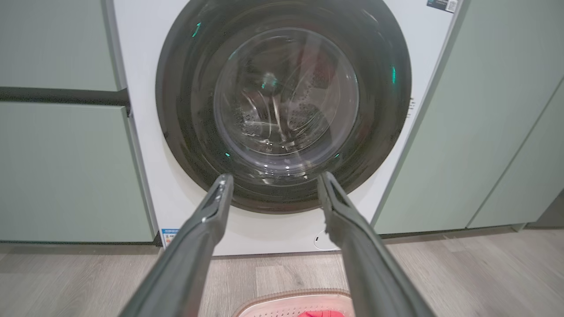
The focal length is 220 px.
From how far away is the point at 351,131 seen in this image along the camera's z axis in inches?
18.87

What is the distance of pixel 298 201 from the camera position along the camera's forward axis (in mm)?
529

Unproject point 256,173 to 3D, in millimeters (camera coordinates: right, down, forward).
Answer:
(-57, 48, 502)

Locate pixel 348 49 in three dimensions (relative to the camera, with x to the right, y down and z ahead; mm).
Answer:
(123, -189, 393)

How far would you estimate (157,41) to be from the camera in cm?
35.4

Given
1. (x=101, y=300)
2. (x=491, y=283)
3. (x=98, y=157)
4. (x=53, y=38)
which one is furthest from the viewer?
(x=491, y=283)

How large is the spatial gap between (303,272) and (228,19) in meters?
0.68

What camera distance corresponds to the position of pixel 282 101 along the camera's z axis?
466 millimetres

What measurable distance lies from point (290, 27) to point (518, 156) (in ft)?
2.81

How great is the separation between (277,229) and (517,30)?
2.516 feet

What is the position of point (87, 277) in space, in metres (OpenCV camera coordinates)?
(-0.537, 0.346, 0.569)

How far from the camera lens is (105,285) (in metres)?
0.56

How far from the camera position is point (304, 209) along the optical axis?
0.54 meters

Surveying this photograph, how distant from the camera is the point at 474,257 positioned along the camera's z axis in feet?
2.57

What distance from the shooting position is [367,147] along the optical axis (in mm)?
483

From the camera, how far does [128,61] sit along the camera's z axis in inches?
14.33

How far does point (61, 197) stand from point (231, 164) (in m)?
0.41

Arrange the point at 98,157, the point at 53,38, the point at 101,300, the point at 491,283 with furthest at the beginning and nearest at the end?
the point at 491,283
the point at 101,300
the point at 98,157
the point at 53,38

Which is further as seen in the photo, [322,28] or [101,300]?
[101,300]

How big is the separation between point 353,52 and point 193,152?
1.203 feet

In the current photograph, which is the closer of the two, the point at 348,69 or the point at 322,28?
the point at 322,28

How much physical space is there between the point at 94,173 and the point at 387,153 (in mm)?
657

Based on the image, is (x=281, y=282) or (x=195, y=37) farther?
(x=281, y=282)
